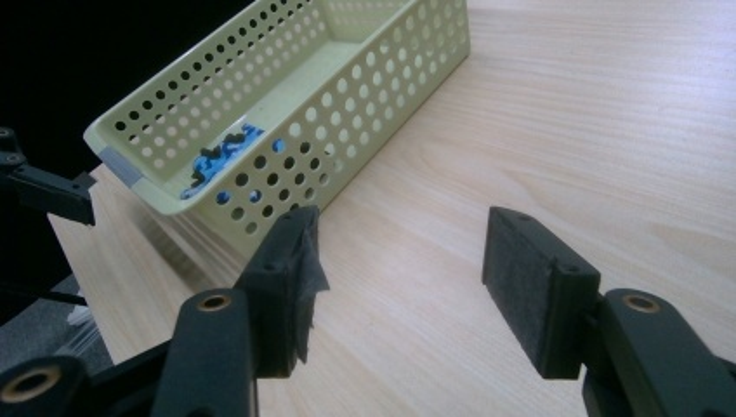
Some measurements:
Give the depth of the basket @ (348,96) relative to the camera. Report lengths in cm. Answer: 25.1 centimetres
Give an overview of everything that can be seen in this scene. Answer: A pale green plastic basket with round holes sits on a light wood-grain table, with some small blue and black items inside it. Two dark gripper fingers reach in from the bottom of the view. Another dark mechanical part is visible at the left edge, against a black background.
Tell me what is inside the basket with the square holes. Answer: The holes are round; small blue and black items are inside.
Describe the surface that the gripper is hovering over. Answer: It is a light, pale wood-grain tabletop.
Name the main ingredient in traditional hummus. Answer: Chickpeas.
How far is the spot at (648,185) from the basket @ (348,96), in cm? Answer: 18.4 centimetres
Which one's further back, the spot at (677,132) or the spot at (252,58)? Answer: the spot at (252,58)
